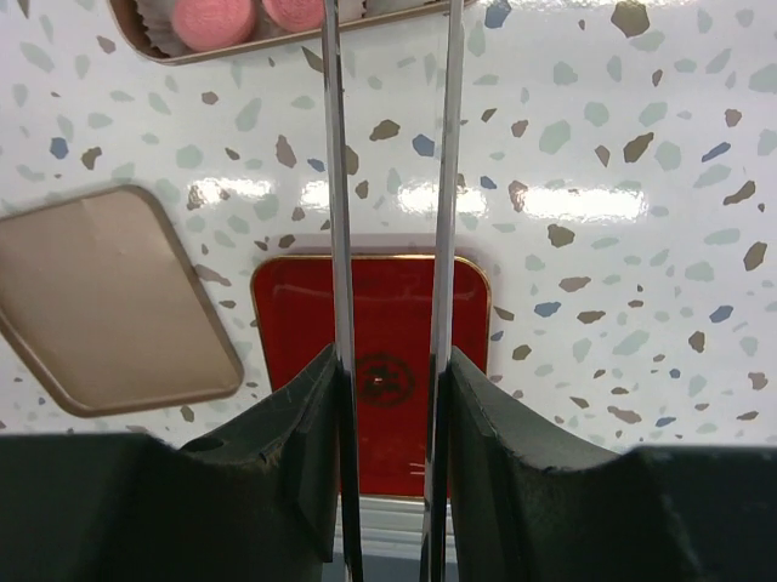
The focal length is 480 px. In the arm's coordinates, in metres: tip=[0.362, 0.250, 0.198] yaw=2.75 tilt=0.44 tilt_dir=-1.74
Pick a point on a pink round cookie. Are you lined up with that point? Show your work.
Pink round cookie: at (209, 24)
Spot straight below the gripper: (425, 205)
Error right in the picture ≈ -0.112 m
Error up in the picture ≈ 0.103 m
Picture right, in the arm's axes = (cos(yaw), sin(yaw)) = (cos(2.75), sin(2.75)) = (-0.924, 0.382)
Picture up, in the arm's axes = (-sin(yaw), cos(yaw)) = (-0.382, -0.924)
Move = error right · picture right + error up · picture up = -0.112 · (-0.924, 0.382) + 0.103 · (-0.382, -0.924) = (0.064, -0.138) m
Goal = tip + move = (0.362, 0.250) + (0.064, -0.138) = (0.426, 0.112) m
Length of the move = √(0.064² + (-0.138)²) = 0.152 m
Lined up (within 0.02 m)? 0.152 ≥ 0.02, so no
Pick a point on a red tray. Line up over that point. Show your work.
Red tray: at (289, 285)
Spot straight below the gripper: (425, 205)
Error right in the picture ≈ -0.098 m
Error up in the picture ≈ -0.062 m
Picture right, in the arm's axes = (cos(yaw), sin(yaw)) = (cos(2.75), sin(2.75)) = (-0.924, 0.382)
Picture up, in the arm's axes = (-sin(yaw), cos(yaw)) = (-0.382, -0.924)
Move = error right · picture right + error up · picture up = -0.098 · (-0.924, 0.382) + (-0.062) · (-0.382, -0.924) = (0.114, 0.020) m
Goal = tip + move = (0.362, 0.250) + (0.114, 0.020) = (0.476, 0.270) m
Length of the move = √(0.114² + 0.020²) = 0.116 m
Lined up already (within 0.02 m)? 0.116 ≥ 0.02, so no
